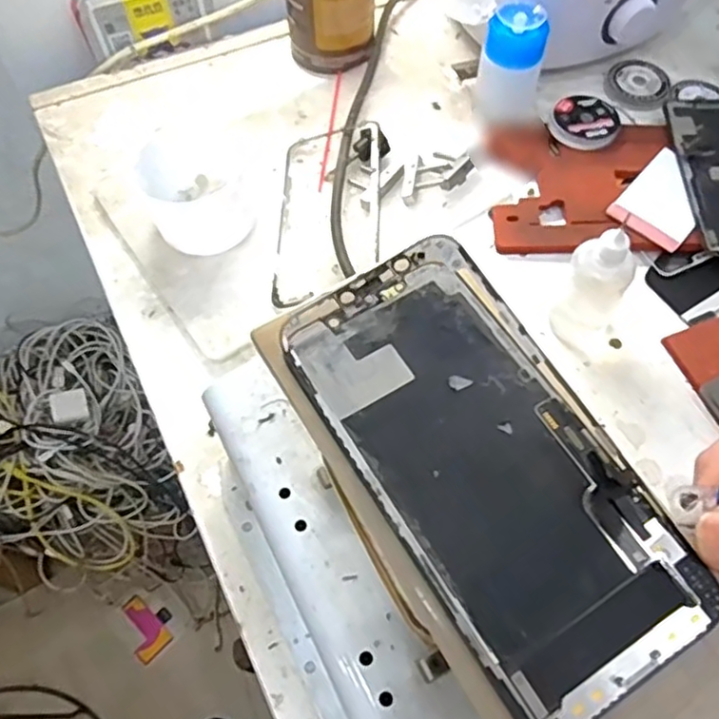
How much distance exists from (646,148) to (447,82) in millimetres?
157

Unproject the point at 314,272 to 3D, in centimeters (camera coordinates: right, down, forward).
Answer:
(-2.7, -5.3, 41.4)

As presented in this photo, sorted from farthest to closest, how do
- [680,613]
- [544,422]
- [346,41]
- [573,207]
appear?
[346,41] → [573,207] → [544,422] → [680,613]

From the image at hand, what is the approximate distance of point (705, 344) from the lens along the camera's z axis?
393mm

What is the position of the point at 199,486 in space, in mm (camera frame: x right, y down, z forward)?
(-86, 68, 361)

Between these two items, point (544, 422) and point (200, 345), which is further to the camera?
point (200, 345)

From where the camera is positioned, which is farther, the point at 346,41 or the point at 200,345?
the point at 346,41

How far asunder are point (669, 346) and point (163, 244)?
12.58 inches

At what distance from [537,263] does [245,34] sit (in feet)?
0.987

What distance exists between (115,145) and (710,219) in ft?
1.344

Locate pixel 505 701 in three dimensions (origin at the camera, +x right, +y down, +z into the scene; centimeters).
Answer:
(3.9, 9.0, 17.3)

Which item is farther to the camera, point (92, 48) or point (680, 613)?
point (92, 48)

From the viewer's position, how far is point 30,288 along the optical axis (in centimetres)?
86.6

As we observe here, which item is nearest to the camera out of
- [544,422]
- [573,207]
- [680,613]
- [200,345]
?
[680,613]

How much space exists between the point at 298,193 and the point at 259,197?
2.6cm

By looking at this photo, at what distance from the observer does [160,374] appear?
1.277ft

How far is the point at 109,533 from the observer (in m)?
0.925

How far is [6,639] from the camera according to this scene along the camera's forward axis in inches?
41.83

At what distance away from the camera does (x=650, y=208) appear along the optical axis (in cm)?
43.1

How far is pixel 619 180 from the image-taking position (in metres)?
0.452

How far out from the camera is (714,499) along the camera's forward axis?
190mm

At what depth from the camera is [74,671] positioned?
3.231 feet

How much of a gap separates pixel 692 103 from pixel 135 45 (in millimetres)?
415
